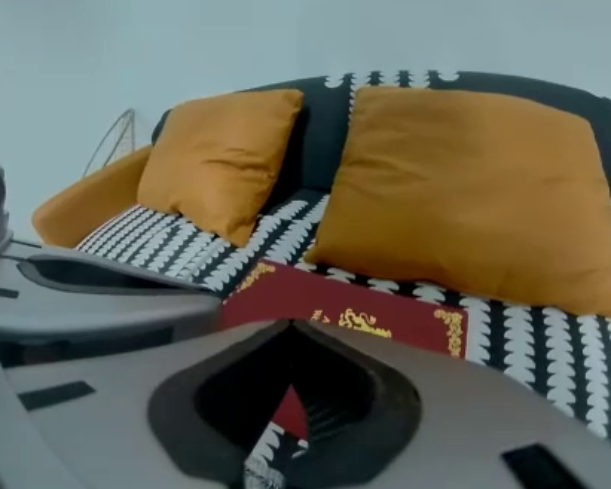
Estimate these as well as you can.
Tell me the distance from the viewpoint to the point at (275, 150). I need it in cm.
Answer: 47.5 centimetres
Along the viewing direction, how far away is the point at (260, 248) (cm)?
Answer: 42.1 centimetres
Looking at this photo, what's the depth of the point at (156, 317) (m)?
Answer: 0.075 metres
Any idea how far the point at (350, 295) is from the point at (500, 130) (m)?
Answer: 0.321 metres
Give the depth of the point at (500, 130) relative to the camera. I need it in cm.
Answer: 24.3 centimetres
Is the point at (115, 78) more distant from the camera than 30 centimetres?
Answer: yes
